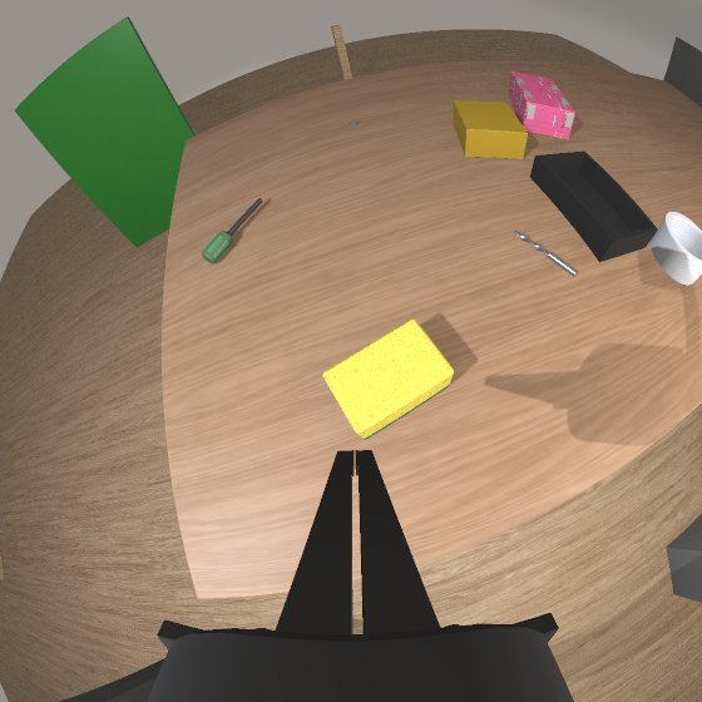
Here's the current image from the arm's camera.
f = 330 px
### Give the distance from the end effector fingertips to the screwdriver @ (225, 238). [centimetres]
35.5

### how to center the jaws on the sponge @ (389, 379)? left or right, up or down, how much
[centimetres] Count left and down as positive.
-2.9, -0.4

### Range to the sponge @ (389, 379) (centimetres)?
26.1

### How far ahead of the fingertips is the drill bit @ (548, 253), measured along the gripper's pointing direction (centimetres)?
19.5

